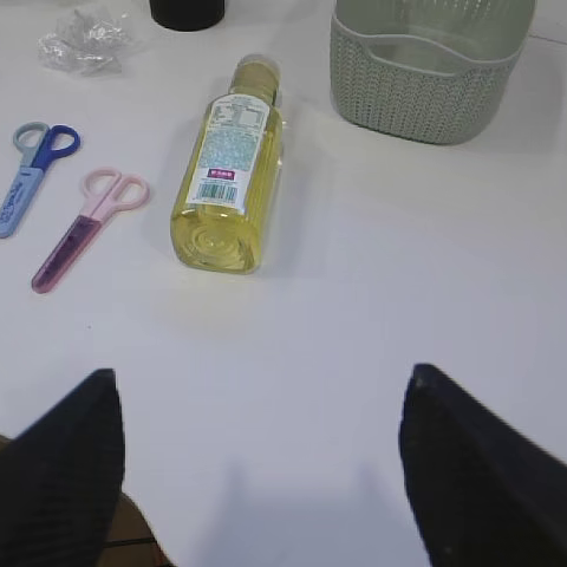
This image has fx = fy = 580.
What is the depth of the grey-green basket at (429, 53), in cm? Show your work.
Physical size ≈ 14.2 cm
Edges: (330, 72), (510, 72)
Apparent size = 510 - 330 = 180 px
Depth = focal length * physical size / apparent size = 580 * 14.2 / 180 = 45.8 cm
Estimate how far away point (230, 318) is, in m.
0.39
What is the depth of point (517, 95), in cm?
55.1
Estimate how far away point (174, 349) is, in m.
0.38
